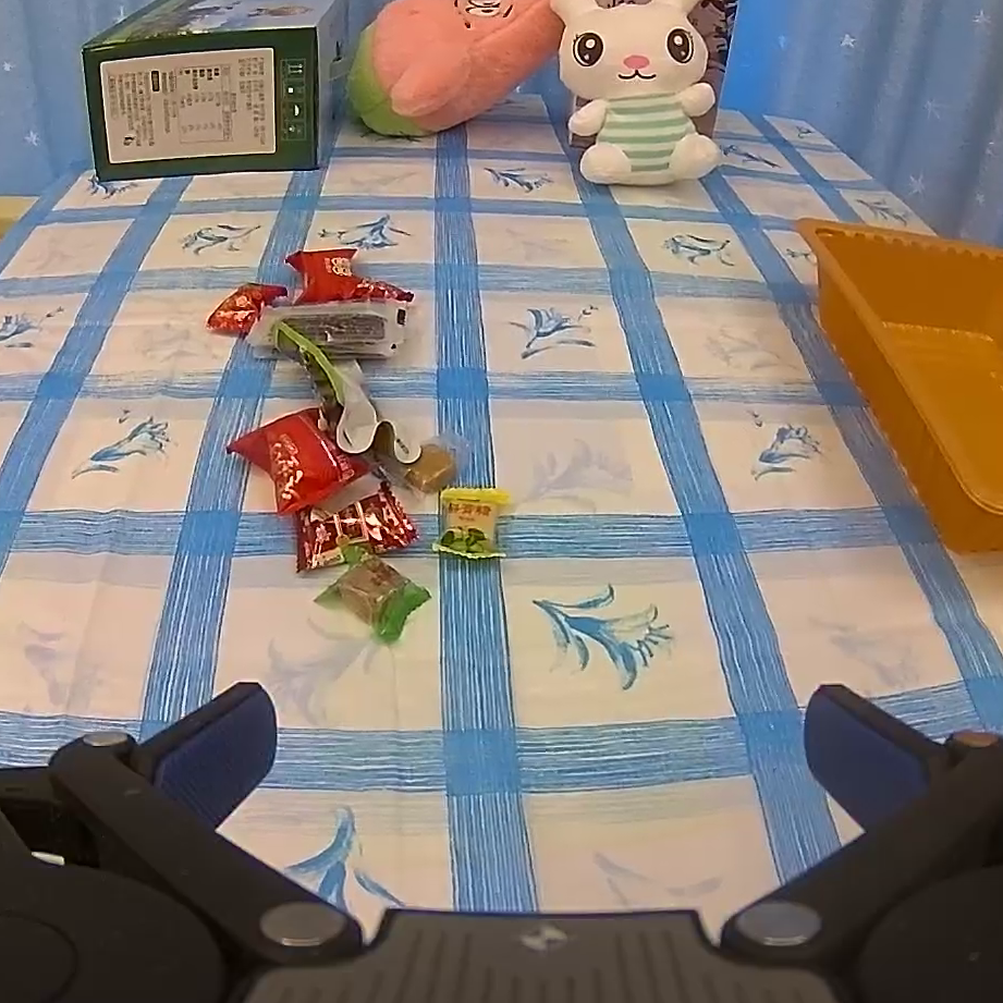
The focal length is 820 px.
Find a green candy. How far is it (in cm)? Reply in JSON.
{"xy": [374, 596], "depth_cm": 32.8}
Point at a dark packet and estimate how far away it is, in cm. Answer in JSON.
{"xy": [338, 331], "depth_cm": 44.3}
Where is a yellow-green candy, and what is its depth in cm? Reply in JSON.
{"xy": [472, 522], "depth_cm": 36.6}
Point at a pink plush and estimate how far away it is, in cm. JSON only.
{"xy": [455, 68], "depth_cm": 64.0}
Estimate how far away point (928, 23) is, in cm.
76.6
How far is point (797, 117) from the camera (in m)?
0.903
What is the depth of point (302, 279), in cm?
49.1
